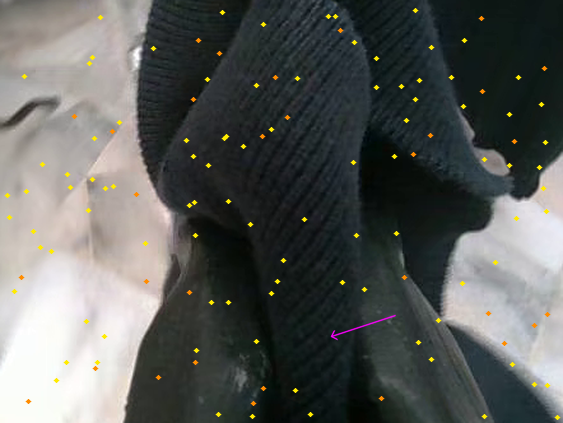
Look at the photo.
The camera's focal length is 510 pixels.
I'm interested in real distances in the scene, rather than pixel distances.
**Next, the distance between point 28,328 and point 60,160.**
~360 millimeters.

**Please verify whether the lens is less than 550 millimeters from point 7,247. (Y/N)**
N.

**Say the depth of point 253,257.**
~65 millimeters.

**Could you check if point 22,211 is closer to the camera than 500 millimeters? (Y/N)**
N.

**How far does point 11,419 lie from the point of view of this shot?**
~752 millimeters.

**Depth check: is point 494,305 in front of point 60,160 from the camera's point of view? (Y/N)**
Y.

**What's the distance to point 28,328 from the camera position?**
~822 millimeters.

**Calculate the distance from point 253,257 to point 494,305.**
~897 millimeters.

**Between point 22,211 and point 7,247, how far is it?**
~78 millimeters.

